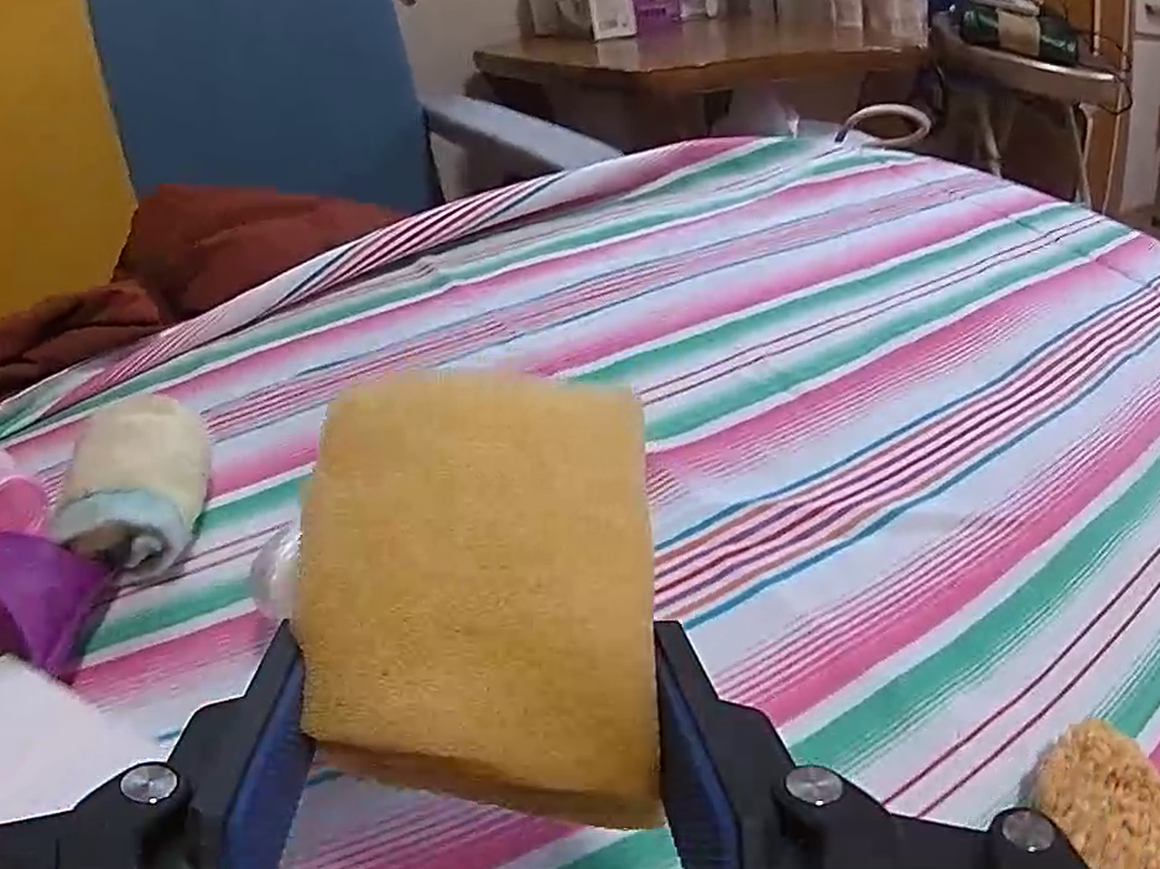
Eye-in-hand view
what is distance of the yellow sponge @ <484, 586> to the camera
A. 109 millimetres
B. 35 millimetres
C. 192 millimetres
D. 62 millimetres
A. 109 millimetres

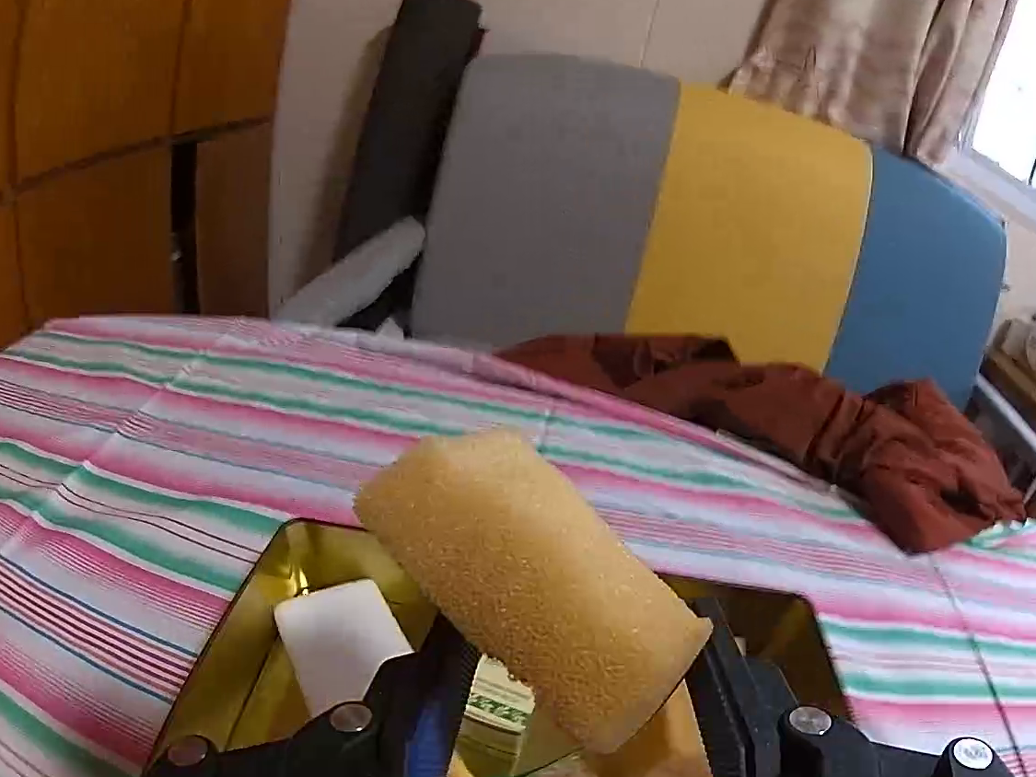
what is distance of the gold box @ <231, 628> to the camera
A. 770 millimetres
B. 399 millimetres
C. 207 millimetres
C. 207 millimetres

